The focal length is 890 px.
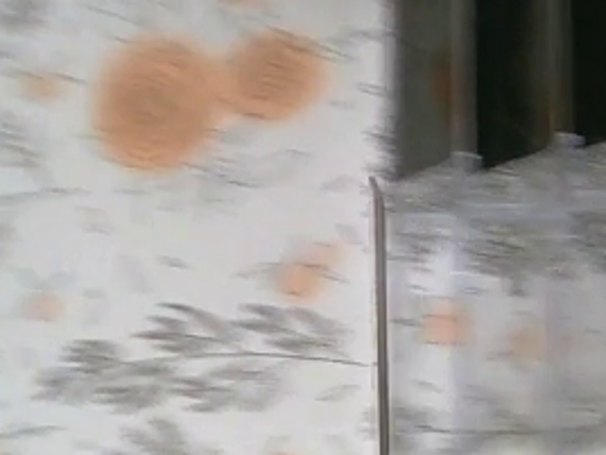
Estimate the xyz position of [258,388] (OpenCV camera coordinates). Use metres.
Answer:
(-0.014, 0.052, 0.286)

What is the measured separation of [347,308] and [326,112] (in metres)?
0.06

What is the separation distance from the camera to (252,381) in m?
0.29

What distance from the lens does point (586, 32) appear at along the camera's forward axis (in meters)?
0.21

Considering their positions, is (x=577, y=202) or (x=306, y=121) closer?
(x=577, y=202)

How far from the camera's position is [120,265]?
0.30 metres

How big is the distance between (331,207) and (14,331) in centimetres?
11.9

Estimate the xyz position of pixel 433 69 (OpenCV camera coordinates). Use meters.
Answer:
(0.039, -0.047, 0.261)

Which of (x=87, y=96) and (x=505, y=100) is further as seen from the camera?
(x=87, y=96)

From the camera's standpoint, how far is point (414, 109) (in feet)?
0.90

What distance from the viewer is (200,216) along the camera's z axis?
0.30 metres

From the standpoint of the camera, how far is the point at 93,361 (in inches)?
11.89

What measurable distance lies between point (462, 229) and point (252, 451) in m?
0.10

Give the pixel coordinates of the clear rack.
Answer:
[550, 376]

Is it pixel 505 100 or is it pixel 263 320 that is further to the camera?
pixel 263 320

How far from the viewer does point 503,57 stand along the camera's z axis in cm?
23.2

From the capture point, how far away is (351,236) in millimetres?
283

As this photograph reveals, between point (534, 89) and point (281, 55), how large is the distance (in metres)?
0.10
